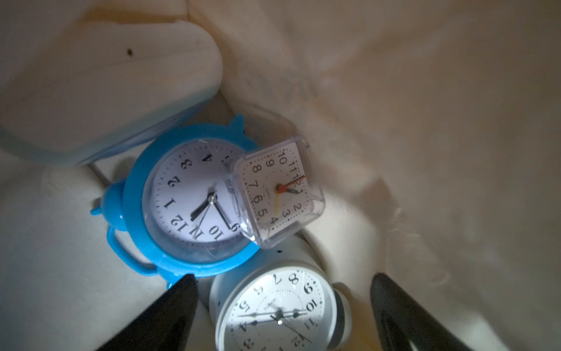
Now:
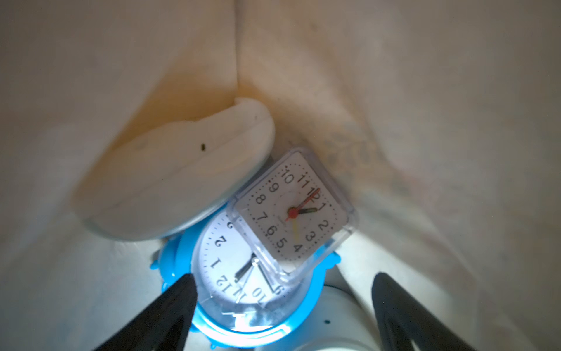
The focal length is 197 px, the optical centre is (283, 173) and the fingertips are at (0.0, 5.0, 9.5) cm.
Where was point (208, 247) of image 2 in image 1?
[160, 187]
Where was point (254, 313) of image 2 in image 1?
[211, 250]
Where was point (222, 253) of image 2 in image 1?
[176, 193]
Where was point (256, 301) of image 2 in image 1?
[213, 238]
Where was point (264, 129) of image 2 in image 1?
[209, 57]
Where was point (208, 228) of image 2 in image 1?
[158, 168]
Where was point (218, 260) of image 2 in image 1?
[172, 200]
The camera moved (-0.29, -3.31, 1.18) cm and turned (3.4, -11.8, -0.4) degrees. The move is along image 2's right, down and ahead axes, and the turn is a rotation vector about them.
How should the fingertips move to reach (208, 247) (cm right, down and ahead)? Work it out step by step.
Same point in image 1: (160, 187)
Lens distortion: small, but non-square pixels can throw off triangulation
Estimated depth ≈ 14.6 cm
Right of the camera ≈ -5.6 cm
Down from the camera ≈ 5.1 cm
From the fingertips = (right, down, depth) − fingertips = (-5.6, 5.1, 14.6) − (0.0, 5.0, 9.5) = (-5.6, 0.1, 5.1) cm
Between the fingers? no
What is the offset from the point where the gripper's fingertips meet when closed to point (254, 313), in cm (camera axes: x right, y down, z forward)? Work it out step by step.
Same point in image 1: (211, 250)
Lens distortion: small
Without the rotation = (211, 250) rotated by (-3.4, 11.8, 0.4) degrees = (253, 259)
Disparity in y = 259 − 313 = -54 px
Pixels from centre = 259 − 173 = 86 px
Depth = (focal length × move down − pixels from centre × move ahead) / disparity = (197 × (-3.31) − 86 × 1.18) / (-54) = (-652.07 − 101.48) / (-54) = -753.55 / (-54) = 14.0 cm
Right of the camera ≈ -2.1 cm
Down from the camera ≈ 9.4 cm
From the fingertips = (right, down, depth) − fingertips = (-2.1, 9.4, 14.0) − (0.0, 5.0, 9.5) = (-2.1, 4.4, 4.5) cm
Between the fingers? no
